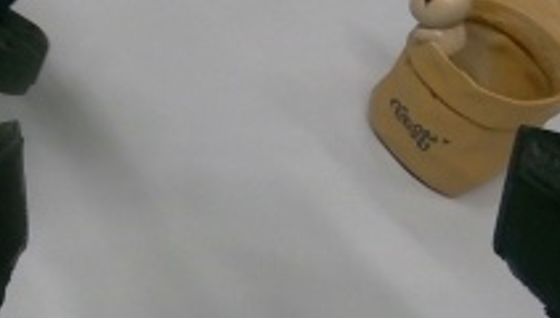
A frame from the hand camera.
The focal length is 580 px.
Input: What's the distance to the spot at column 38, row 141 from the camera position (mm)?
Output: About 303 mm from the camera.
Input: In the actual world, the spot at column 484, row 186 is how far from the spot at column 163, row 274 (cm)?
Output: approx 18.3 cm
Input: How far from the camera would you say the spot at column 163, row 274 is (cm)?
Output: Estimated at 27.1 cm.
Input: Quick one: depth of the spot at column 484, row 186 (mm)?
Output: 336 mm from the camera.
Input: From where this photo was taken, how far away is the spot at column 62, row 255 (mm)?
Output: Approximately 267 mm.
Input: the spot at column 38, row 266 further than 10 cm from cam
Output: yes
